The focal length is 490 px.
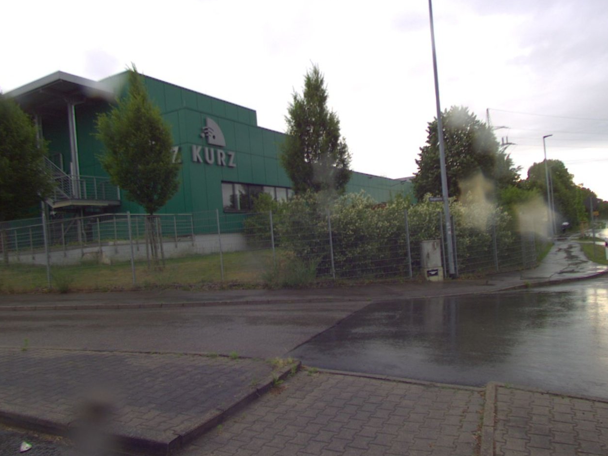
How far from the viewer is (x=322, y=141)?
55.5ft

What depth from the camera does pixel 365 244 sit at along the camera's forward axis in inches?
607

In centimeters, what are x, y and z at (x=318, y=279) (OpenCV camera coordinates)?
(45, 148, 1442)

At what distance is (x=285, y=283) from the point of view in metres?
13.6

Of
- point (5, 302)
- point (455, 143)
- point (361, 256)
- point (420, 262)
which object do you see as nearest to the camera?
point (5, 302)

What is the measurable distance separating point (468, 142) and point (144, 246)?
606 inches

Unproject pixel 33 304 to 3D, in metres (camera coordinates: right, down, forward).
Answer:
(-7.81, 2.16, 14.04)

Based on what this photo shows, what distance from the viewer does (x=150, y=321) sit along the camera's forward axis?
536 inches

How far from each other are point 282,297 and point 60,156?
788 inches

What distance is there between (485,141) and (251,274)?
1323cm

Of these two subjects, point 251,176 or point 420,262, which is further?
point 251,176

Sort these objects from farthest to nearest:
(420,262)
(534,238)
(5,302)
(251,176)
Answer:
1. (251,176)
2. (534,238)
3. (420,262)
4. (5,302)

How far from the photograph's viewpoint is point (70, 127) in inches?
1036

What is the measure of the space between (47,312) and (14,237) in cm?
1700

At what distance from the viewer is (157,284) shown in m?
14.2

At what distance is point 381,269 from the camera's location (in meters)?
16.2

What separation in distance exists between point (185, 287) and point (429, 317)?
738 centimetres

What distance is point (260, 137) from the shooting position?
27.0 meters

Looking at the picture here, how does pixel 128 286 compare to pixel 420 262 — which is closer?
pixel 128 286

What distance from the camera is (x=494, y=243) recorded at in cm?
1787

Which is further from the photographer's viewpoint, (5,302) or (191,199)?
(191,199)

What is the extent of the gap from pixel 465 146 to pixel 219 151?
38.0ft

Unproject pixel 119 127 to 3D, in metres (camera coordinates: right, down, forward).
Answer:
(-5.76, -3.04, 15.21)
